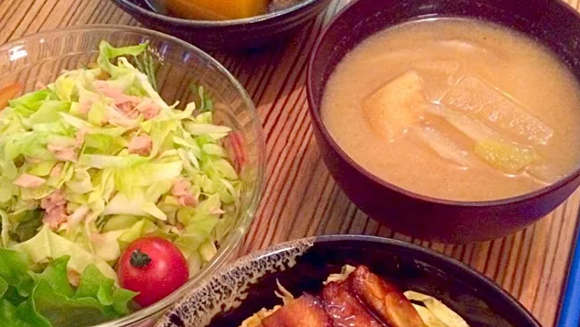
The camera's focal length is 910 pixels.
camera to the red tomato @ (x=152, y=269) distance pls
From the look of it, the red tomato @ (x=152, y=269) is 0.328m from the camera.
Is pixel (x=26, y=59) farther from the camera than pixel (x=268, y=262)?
Yep
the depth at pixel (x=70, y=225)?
The camera sees pixel (x=70, y=225) at a depth of 0.347m.
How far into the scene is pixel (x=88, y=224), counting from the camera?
Pixel (x=88, y=224) appears at a camera distance of 0.350m.
